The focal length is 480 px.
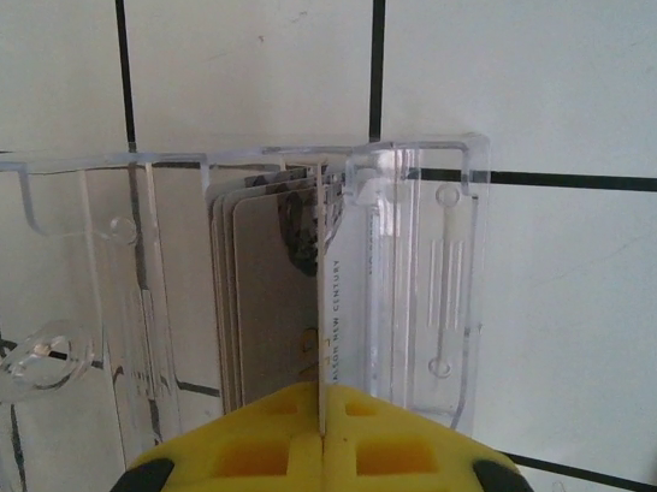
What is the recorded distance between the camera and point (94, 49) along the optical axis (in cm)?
18.2

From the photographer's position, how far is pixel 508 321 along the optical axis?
16.0cm

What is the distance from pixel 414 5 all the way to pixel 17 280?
22.0 centimetres

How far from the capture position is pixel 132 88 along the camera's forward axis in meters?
0.181

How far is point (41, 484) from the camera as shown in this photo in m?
0.266

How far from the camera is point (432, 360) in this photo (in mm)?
171

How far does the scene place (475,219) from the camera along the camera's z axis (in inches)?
6.06

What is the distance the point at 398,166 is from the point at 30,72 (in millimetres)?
162

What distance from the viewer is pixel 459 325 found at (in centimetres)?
16.4

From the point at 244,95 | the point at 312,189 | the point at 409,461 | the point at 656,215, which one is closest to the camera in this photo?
the point at 409,461

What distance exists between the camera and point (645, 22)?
0.128m

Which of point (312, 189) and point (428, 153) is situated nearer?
point (312, 189)

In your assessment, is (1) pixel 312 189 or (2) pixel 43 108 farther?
(2) pixel 43 108

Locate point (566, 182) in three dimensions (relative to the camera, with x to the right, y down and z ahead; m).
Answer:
(0.071, -0.019, 0.144)

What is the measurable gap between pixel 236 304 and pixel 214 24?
11.4 cm

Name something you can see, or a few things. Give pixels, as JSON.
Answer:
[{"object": "clear plastic tray", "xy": [72, 258]}]

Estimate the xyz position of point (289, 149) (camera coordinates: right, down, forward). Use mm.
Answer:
(-14, -34, 167)

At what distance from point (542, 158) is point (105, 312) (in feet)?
0.624
